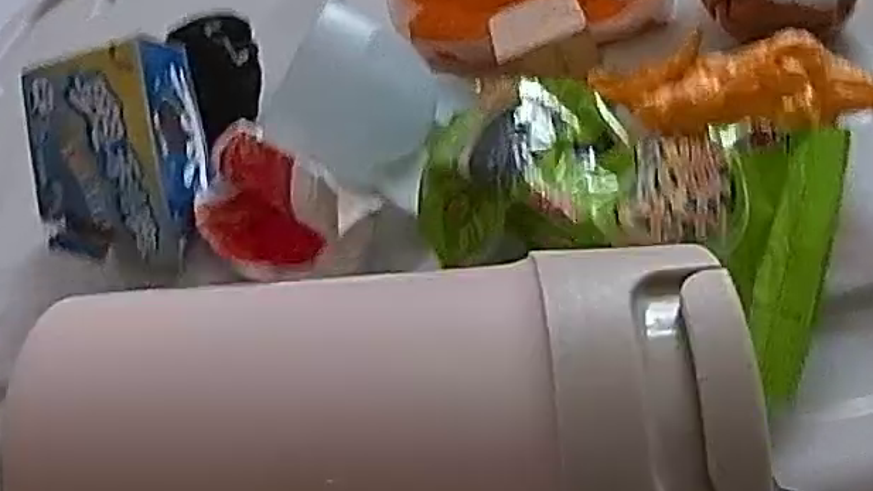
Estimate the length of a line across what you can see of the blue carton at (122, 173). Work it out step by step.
True size: about 8.1 cm
Edges: (104, 47), (135, 264)
Size in the image = sqrt((135 - 104)^2 + (264 - 47)^2) = 219 px
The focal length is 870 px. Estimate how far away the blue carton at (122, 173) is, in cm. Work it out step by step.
Distance = focal length * true size / size in the image = 870 * 8.1 / 219 = 32.2 cm
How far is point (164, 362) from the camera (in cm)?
8.6
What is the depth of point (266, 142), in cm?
28.8
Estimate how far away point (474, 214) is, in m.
0.23
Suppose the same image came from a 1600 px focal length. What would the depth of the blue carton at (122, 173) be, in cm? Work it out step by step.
Distance = focal length * true size / size in the image = 1600 * 8.1 / 219 = 59.2 cm
